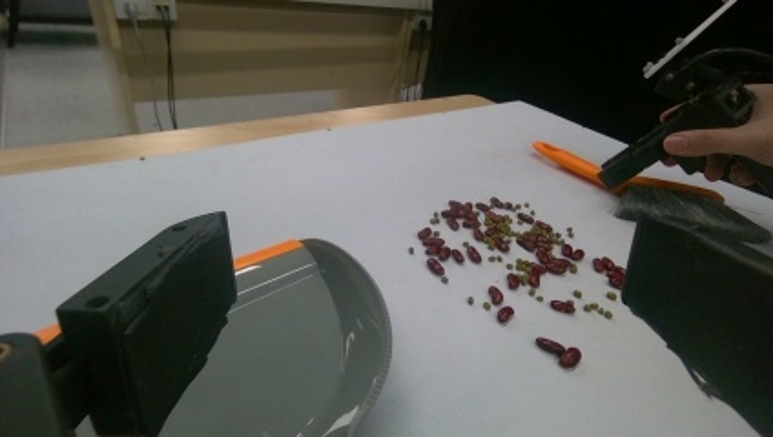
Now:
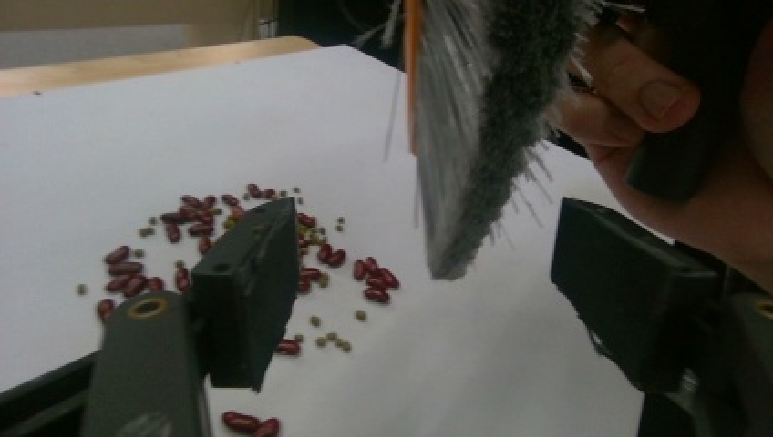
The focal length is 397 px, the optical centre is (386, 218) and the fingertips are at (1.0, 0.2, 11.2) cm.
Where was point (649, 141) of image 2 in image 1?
out of view
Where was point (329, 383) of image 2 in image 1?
[603, 336]
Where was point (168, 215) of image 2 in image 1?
[446, 212]
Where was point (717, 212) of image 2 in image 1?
out of view
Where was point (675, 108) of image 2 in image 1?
out of view
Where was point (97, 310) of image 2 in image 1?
[427, 264]
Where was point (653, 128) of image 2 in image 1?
out of view
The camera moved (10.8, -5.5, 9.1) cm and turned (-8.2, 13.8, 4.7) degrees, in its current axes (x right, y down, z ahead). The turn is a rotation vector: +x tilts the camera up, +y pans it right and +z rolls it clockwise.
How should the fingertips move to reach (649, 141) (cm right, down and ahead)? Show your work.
Match in image 1: out of view, so can't triangulate
Estimated depth ≈ 13.7 cm
Right of the camera = (x − centre x) × depth / focal length = (649 − 386) × 13.7 / 397 = 9.1 cm
Down from the camera = (y − centre y) × depth / focal length = (141 − 218) × 13.7 / 397 = -2.7 cm
Offset = (right, down, depth) − fingertips = (9.1, -2.7, 13.7) − (1.0, 0.2, 11.2) = (8.1, -2.9, 2.5) cm
Between the fingers? no
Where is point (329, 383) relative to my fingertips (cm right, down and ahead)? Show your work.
Match in image 1: (603, 336)
Lens distortion: small
Corrected for the turn = (603, 336) rotated by (8.2, -13.8, -4.7) degrees = (493, 256)
Parallax in x = 493 − 329 = 164 px
Pixels from centre = 493 − 386 = 107 px
Depth = (focal length × move right − pixels from centre × move ahead) / parallax = (397 × 10.8 − 107 × 9.1) / 164 = (4287.6 − 973.7) / 164 = 3313.9 / 164 = 20.2 cm
Right of the camera = (x − centre x) × depth / focal length = (329 − 386) × 20.2 / 397 = -2.9 cm
Down from the camera = (y − centre y) × depth / focal length = (383 − 218) × 20.2 / 397 = 8.4 cm
Offset = (right, down, depth) − fingertips = (-2.9, 8.4, 20.2) − (1.0, 0.2, 11.2) = (-3.9, 8.2, 9.0) cm
Between the fingers? no
